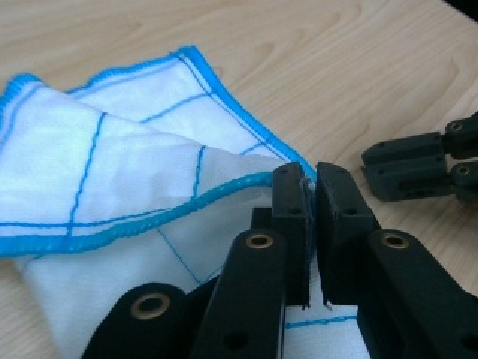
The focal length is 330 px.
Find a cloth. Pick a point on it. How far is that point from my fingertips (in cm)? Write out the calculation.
Where the fingertips would meet: pixel (306, 185), depth ≈ 11.2 cm
Cloth: pixel (118, 168), depth ≈ 15.4 cm
Ahead = object depth - fingertip depth = 15.4 - 11.2 = 4.2 cm
Right of the fingertips ≈ -8.6 cm
Down from the fingertips ≈ -0.7 cm
Straight-line distance = sqrt(ahead^2 + right^2 + down^2) = sqrt(4.2^2 + (-8.6)^2 + (-0.7)^2) = 9.6 cm
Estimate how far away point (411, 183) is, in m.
0.160
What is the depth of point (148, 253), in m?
0.130
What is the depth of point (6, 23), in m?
0.196
